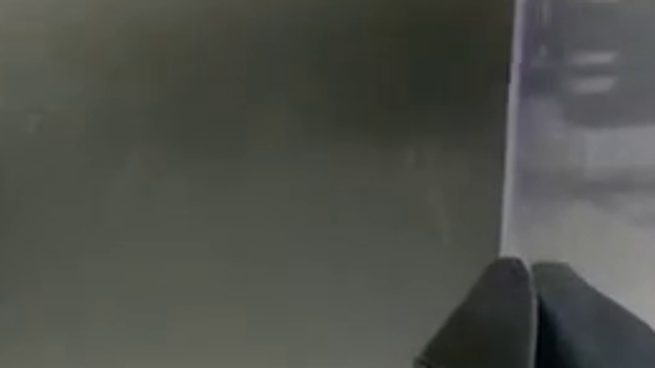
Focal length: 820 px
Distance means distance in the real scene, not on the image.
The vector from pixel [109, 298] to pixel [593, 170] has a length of 4 inches.
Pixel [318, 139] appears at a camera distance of 6 inches.
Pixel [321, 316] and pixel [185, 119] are 2 inches apart.
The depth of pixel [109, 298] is 6 inches.
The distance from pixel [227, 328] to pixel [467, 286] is 2 inches.
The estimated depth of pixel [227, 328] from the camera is 7 inches.
